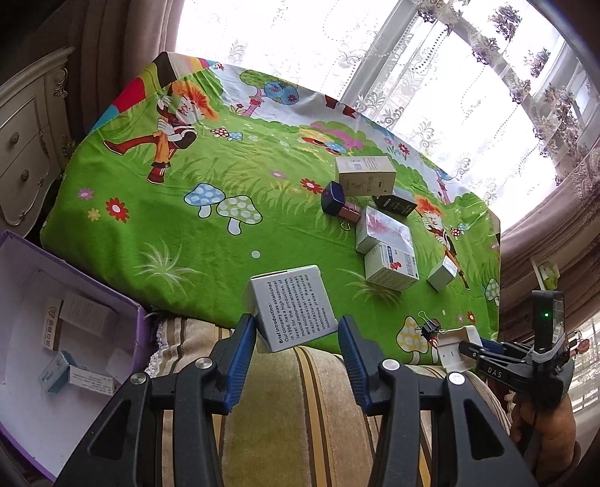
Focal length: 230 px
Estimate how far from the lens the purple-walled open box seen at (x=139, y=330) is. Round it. 6 in
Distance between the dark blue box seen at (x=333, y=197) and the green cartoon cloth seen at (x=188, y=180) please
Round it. 8 in
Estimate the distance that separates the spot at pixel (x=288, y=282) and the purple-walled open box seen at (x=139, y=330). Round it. 6 in
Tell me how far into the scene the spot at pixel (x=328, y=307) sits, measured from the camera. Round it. 5 in
